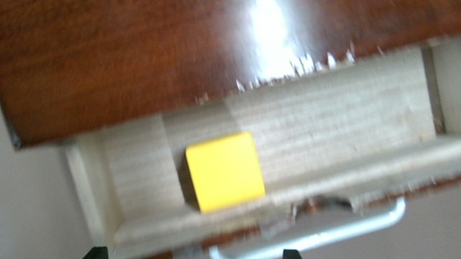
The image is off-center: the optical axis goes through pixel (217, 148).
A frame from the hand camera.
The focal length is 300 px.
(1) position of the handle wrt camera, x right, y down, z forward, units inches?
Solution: (3.0, 2.8, 9.6)
